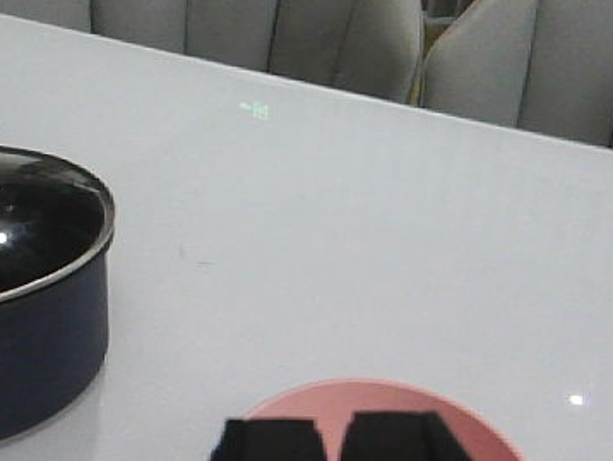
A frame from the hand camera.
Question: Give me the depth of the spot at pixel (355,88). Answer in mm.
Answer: 1137 millimetres.

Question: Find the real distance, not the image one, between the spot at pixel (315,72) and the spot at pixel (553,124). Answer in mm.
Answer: 338 millimetres.

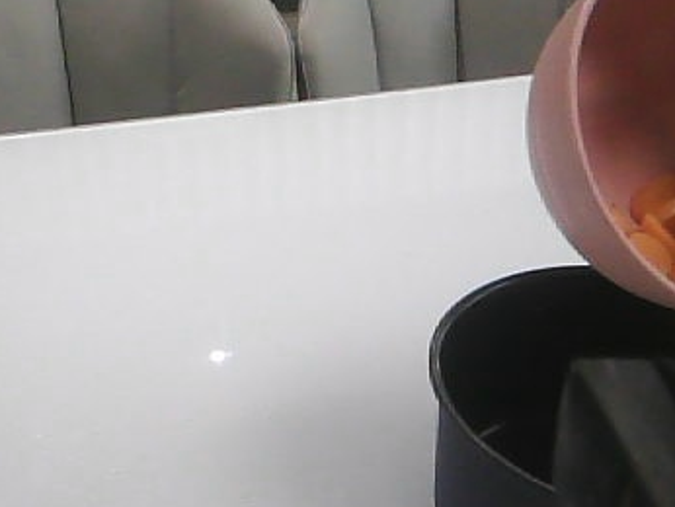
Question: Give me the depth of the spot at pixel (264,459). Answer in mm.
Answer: 490 millimetres.

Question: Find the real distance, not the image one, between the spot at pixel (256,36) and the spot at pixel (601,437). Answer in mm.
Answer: 999 millimetres.

